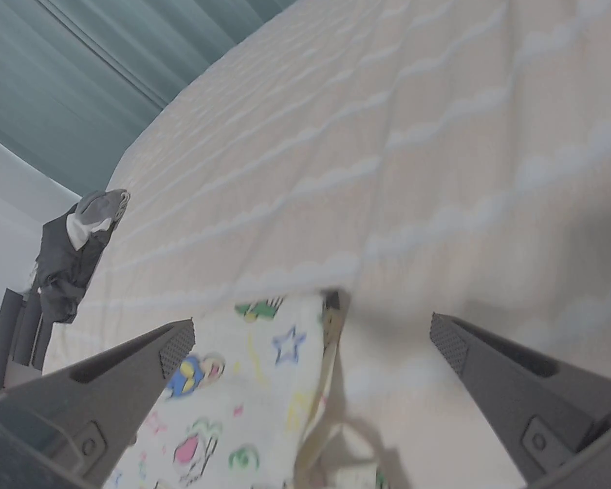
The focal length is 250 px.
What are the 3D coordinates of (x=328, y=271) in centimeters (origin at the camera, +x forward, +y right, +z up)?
(17.6, 1.6, -1.9)

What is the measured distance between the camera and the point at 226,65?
0.694 m

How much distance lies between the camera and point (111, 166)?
1708mm

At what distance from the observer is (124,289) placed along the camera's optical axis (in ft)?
1.283

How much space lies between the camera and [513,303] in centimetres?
9.9

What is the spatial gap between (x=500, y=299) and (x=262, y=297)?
6.35 inches

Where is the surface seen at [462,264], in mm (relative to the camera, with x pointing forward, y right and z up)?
(121, 82, -13)

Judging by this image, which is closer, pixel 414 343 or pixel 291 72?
pixel 414 343

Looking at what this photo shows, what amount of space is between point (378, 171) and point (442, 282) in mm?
94

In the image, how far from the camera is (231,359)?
0.557 feet

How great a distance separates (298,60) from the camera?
36.2 cm

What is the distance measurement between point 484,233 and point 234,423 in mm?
175

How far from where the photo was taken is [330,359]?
5.68 inches

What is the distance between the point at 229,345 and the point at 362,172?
164 mm

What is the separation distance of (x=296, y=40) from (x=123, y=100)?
146.1cm

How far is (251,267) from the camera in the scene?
223 mm

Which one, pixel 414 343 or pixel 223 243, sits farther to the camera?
pixel 223 243

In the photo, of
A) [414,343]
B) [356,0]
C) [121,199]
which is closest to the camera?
[414,343]

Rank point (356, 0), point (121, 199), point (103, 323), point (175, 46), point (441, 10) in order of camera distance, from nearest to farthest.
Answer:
1. point (441, 10)
2. point (356, 0)
3. point (103, 323)
4. point (121, 199)
5. point (175, 46)

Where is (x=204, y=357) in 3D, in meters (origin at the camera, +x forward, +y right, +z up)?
(0.183, -0.076, -0.089)

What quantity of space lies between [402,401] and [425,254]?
79 mm

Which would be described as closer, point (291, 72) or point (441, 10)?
point (441, 10)

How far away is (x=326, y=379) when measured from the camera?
135mm
